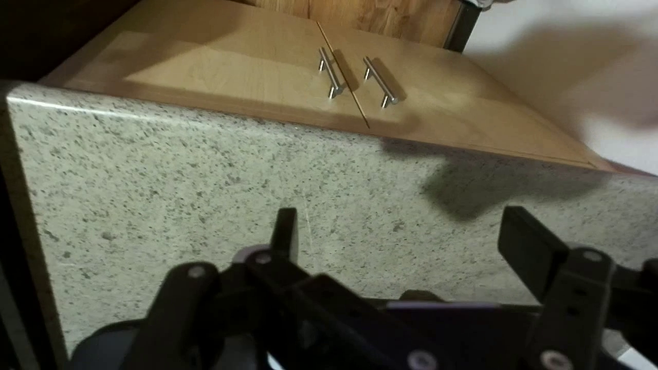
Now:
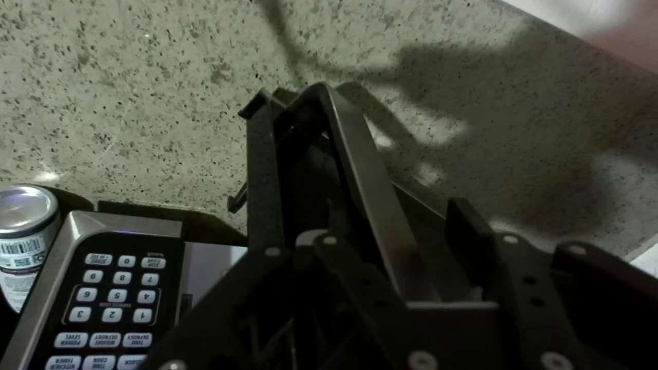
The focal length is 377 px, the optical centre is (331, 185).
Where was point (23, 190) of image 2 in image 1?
hidden
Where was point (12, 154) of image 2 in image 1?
hidden
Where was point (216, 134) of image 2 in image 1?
[392, 257]
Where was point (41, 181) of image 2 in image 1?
hidden
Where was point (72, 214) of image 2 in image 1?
hidden
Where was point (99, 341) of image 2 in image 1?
out of view
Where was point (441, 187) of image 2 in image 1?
hidden
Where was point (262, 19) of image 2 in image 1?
[427, 201]
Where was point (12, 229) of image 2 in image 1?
hidden
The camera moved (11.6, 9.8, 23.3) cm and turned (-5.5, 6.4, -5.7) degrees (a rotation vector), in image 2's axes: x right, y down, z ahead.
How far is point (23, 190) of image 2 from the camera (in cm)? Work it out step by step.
In image 1: hidden, so can't triangulate
Depth: about 31.1 cm
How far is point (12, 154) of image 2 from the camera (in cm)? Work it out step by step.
In image 1: hidden, so can't triangulate
Depth: about 29.7 cm
